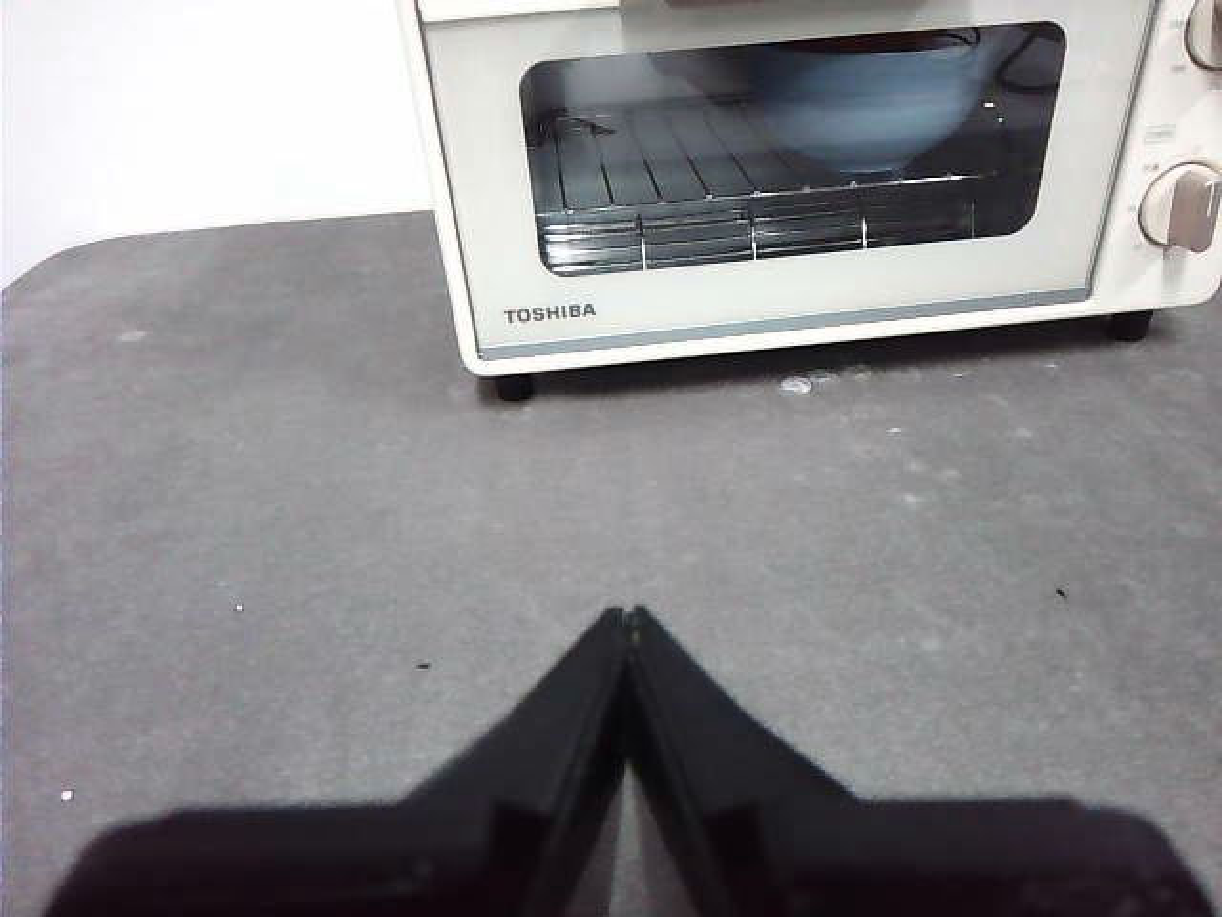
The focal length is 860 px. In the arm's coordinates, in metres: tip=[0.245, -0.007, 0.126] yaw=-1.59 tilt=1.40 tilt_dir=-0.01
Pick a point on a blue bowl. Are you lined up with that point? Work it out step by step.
Blue bowl: at (863, 113)
Where the gripper would land if lowered straight down: below the image
Error right in the image ≈ 0.099 m
Error up in the image ≈ 0.290 m
Image right, in the arm's axes = (cos(yaw), sin(yaw)) = (cos(-1.59), sin(-1.59)) = (-0.019, -1.000)
Image up, in the arm's axes = (-sin(yaw), cos(yaw)) = (1.000, -0.019)
Move = error right × image right + error up × image up = 0.099 × (-0.019, -1.000) + 0.290 × (1.000, -0.019) = (0.288, -0.105) m
New position = tip + move = (0.245, -0.007) + (0.288, -0.105) = (0.533, -0.112) m
Length of the move = √(0.288² + (-0.105)²) = 0.307 m
Lined up (within 0.02 m)? 0.307 ≥ 0.02, so no
